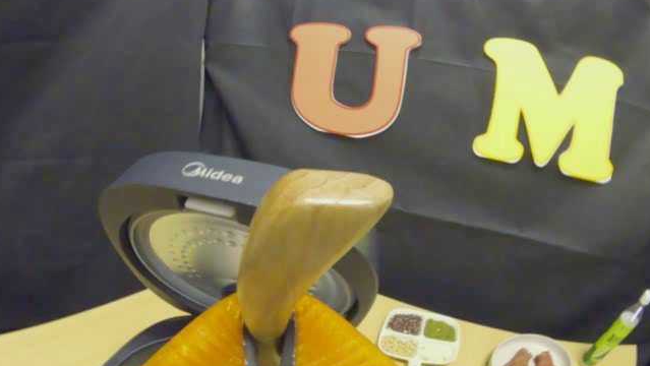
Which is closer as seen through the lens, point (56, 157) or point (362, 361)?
point (362, 361)

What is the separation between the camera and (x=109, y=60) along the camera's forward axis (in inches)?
27.04

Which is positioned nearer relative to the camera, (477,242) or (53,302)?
(477,242)

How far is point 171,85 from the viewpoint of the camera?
2.399 ft

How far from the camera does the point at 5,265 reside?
2.130 ft

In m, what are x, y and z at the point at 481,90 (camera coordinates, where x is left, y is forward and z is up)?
(-0.363, 0.651, 0.221)

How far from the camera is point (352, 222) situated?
0.086m

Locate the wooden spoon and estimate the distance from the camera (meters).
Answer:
(311, 239), 0.087 meters

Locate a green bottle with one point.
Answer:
[616,328]

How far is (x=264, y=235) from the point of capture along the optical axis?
3.42 inches

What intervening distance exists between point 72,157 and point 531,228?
49.15 inches

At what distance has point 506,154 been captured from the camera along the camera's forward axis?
2.142 ft

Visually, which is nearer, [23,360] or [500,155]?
[23,360]

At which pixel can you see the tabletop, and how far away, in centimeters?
[52, 361], 32.2 centimeters

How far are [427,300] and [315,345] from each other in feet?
2.505

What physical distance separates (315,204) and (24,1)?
42.61 inches

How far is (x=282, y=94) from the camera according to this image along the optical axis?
76.9cm

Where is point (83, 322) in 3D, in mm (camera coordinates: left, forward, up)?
(439, 447, -323)

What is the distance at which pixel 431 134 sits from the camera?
0.710 meters

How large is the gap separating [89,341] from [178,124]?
24.58 inches
